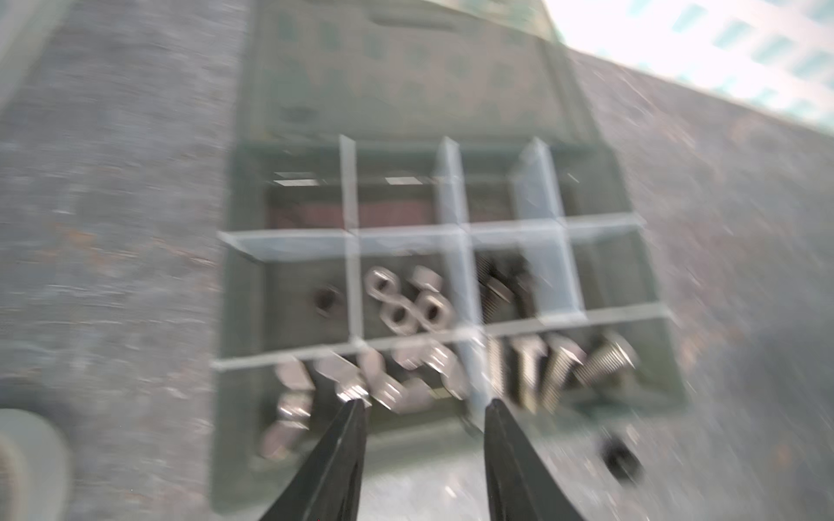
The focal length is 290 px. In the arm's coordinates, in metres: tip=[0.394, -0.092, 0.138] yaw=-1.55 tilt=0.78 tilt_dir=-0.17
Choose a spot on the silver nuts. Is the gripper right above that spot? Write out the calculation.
Silver nuts: pixel (402, 387)
Going straight down, the gripper lands at: (389, 383)
Gap right in the image ≈ 0.009 m
Gap up in the image ≈ -0.002 m
Image right, in the arm's axes = (cos(yaw), sin(yaw)) = (cos(-1.55), sin(-1.55)) = (0.021, -1.000)
Image up, in the arm's axes = (-sin(yaw), cos(yaw)) = (1.000, 0.021)
Move = gap right · image right + gap up · image up = 0.009 · (0.021, -1.000) + (-0.002) · (1.000, 0.021) = (-0.002, -0.009) m
Target = tip + move = (0.394, -0.092) + (-0.002, -0.009) = (0.392, -0.101) m
Distance to move = √((-0.002)² + (-0.009)²) = 0.009 m
Lined up (within 0.02 m)? 0.009 < 0.02, so yes
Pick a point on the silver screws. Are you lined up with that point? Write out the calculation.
Silver screws: pixel (555, 374)
Going straight down, the gripper lands at: (389, 383)
Gap right in the image ≈ 0.125 m
Gap up in the image ≈ 0.002 m
Image right, in the arm's axes = (cos(yaw), sin(yaw)) = (cos(-1.55), sin(-1.55)) = (0.021, -1.000)
Image up, in the arm's axes = (-sin(yaw), cos(yaw)) = (1.000, 0.021)
Move = gap right · image right + gap up · image up = 0.125 · (0.021, -1.000) + 0.002 · (1.000, 0.021) = (0.005, -0.125) m
Target = tip + move = (0.394, -0.092) + (0.005, -0.125) = (0.399, -0.217) m
Distance to move = √(0.005² + (-0.125)²) = 0.125 m
Lined up (within 0.02 m)? 0.125 ≥ 0.02, so no
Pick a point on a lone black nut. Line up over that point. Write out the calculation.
Lone black nut: pixel (326, 300)
Going straight down, the gripper lands at: (389, 383)
Gap right in the image ≈ -0.047 m
Gap up in the image ≈ 0.054 m
Image right, in the arm's axes = (cos(yaw), sin(yaw)) = (cos(-1.55), sin(-1.55)) = (0.021, -1.000)
Image up, in the arm's axes = (-sin(yaw), cos(yaw)) = (1.000, 0.021)
Move = gap right · image right + gap up · image up = -0.047 · (0.021, -1.000) + 0.054 · (1.000, 0.021) = (0.053, 0.048) m
Target = tip + move = (0.394, -0.092) + (0.053, 0.048) = (0.447, -0.044) m
Distance to move = √(0.053² + 0.048²) = 0.072 m
Already lined up (within 0.02 m)? 0.072 ≥ 0.02, so no
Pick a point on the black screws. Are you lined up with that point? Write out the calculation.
Black screws: pixel (501, 285)
Going straight down, the gripper lands at: (389, 383)
Gap right in the image ≈ 0.084 m
Gap up in the image ≈ 0.065 m
Image right, in the arm's axes = (cos(yaw), sin(yaw)) = (cos(-1.55), sin(-1.55)) = (0.021, -1.000)
Image up, in the arm's axes = (-sin(yaw), cos(yaw)) = (1.000, 0.021)
Move = gap right · image right + gap up · image up = 0.084 · (0.021, -1.000) + 0.065 · (1.000, 0.021) = (0.067, -0.083) m
Target = tip + move = (0.394, -0.092) + (0.067, -0.083) = (0.461, -0.175) m
Distance to move = √(0.067² + (-0.083)²) = 0.107 m
Lined up (within 0.02 m)? 0.107 ≥ 0.02, so no
